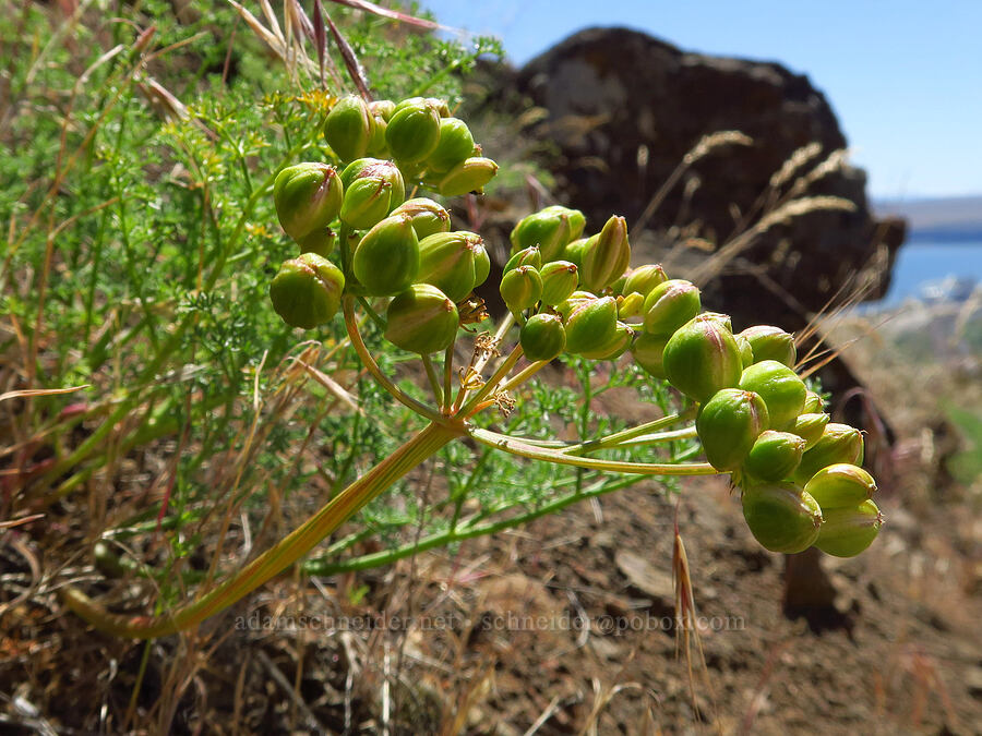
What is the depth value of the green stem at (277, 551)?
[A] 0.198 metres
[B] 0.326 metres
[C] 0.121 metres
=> C
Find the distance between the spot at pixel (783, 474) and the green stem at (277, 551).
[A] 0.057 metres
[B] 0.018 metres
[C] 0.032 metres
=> A
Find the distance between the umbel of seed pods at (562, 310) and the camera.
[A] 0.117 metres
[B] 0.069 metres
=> A
